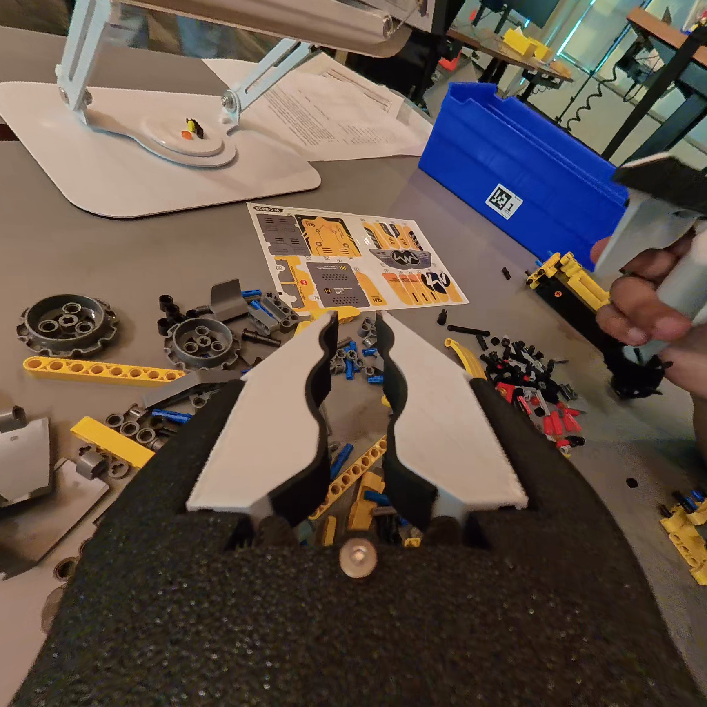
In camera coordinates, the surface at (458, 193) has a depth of 18 in.
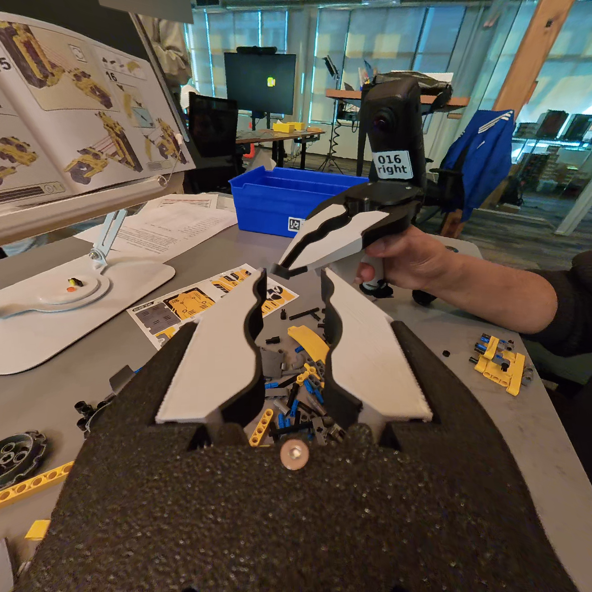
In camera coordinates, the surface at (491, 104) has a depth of 167 in.
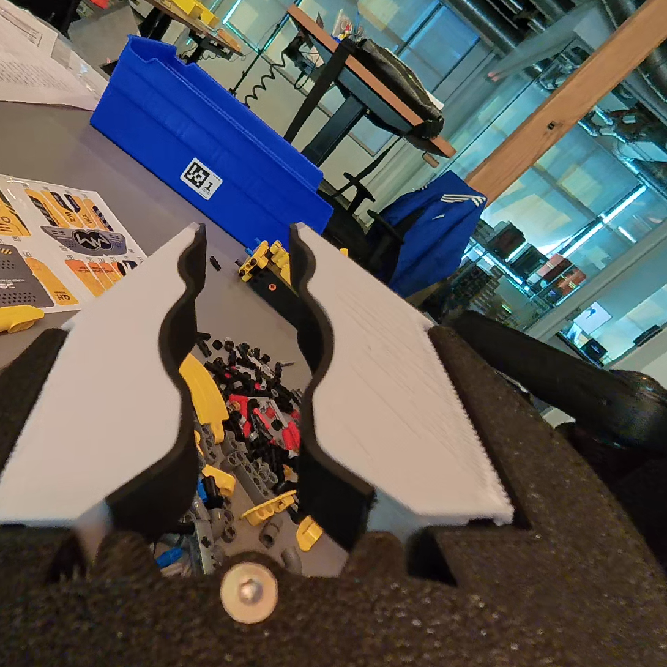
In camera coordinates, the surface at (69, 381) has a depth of 3 in.
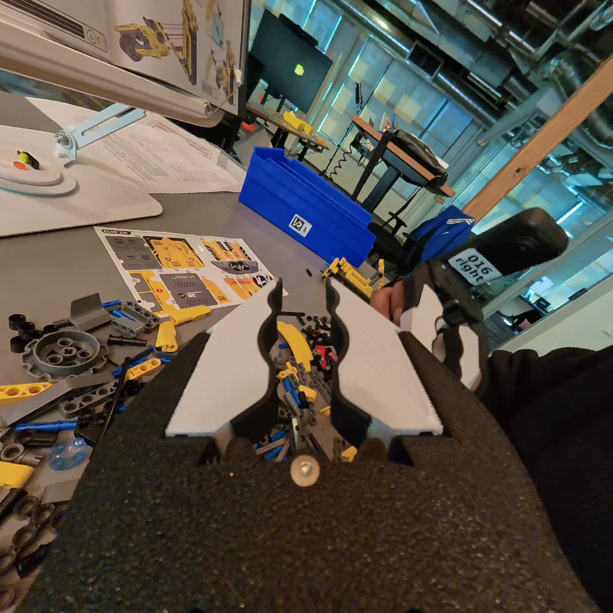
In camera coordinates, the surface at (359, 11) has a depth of 191 in.
